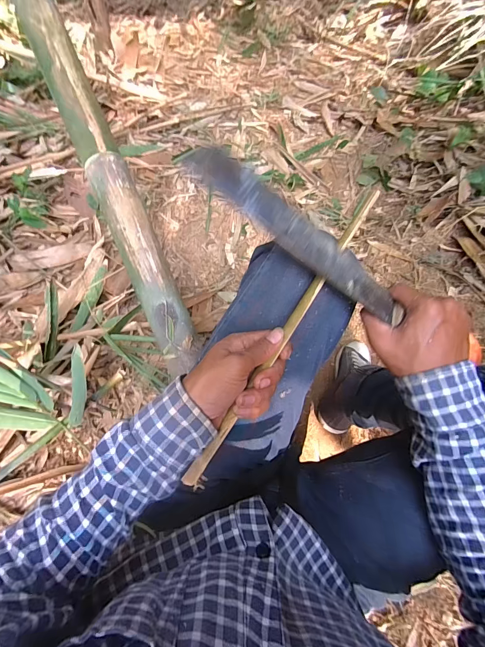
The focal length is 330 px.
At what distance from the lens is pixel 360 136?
4.844 feet

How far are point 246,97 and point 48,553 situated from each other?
2.030 m

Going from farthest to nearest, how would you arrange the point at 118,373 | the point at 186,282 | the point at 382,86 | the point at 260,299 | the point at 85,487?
the point at 382,86
the point at 186,282
the point at 118,373
the point at 260,299
the point at 85,487

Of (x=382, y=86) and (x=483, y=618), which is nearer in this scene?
(x=483, y=618)

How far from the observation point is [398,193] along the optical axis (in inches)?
47.94

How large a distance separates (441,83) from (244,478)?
168.3 cm

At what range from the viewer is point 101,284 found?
78.5 centimetres

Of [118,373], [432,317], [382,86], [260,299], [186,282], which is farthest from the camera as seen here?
[382,86]

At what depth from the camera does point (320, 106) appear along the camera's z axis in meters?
1.717

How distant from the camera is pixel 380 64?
1623 millimetres

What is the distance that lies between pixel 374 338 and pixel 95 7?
6.345ft

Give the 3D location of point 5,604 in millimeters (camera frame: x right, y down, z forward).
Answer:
(-175, 208, 247)

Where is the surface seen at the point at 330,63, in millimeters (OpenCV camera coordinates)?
(473, -1396, 1786)

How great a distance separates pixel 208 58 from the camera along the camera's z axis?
227.1 cm

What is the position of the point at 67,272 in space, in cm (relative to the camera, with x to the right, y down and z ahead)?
(-44.0, -12.9, 83.8)

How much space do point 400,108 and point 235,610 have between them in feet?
6.120

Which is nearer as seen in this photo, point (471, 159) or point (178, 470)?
point (178, 470)

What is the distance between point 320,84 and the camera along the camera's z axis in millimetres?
1778

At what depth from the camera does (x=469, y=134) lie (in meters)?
1.003

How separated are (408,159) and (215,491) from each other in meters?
1.354

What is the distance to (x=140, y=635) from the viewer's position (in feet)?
0.670

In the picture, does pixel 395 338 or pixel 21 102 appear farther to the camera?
pixel 21 102

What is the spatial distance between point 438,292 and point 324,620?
0.853 meters
